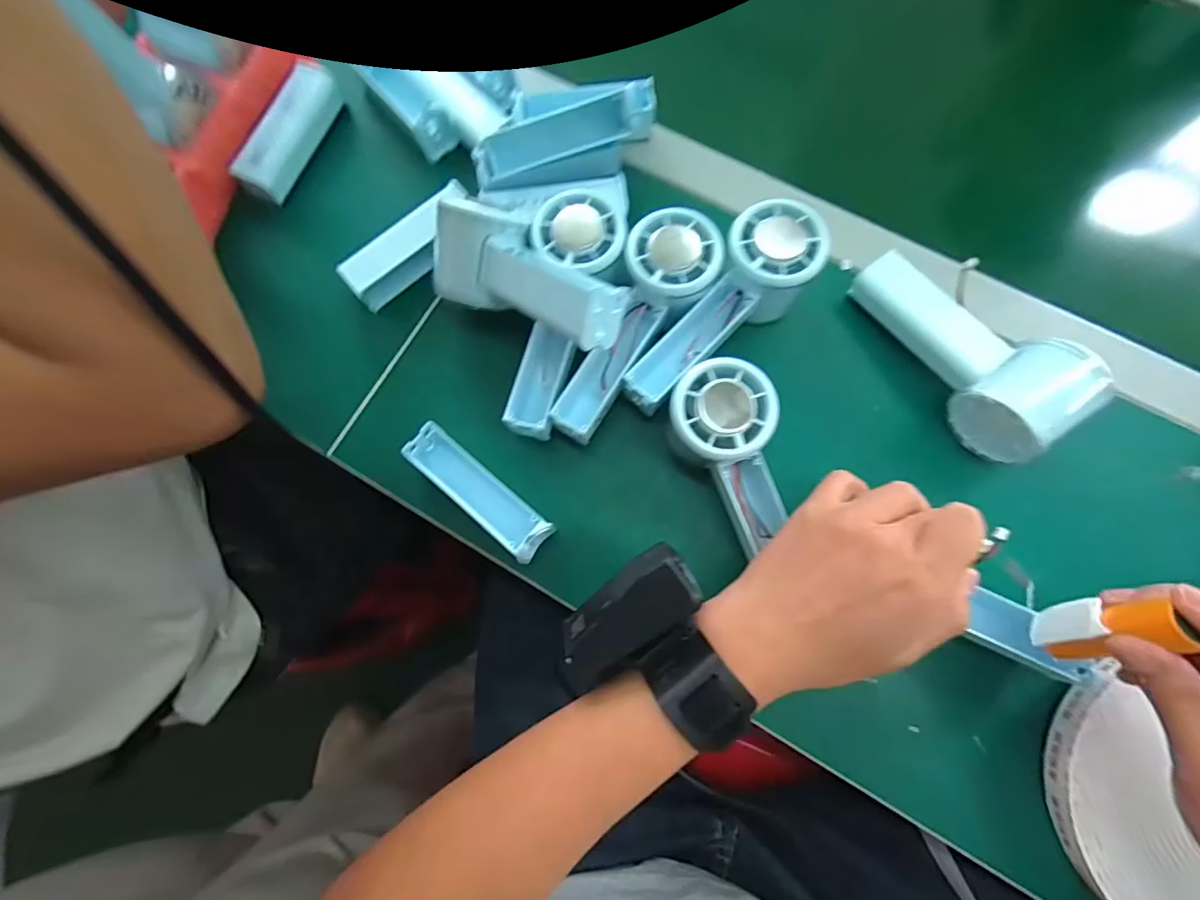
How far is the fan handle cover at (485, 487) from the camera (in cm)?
31.8
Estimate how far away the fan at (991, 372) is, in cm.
31.7
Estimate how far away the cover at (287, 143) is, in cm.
38.2
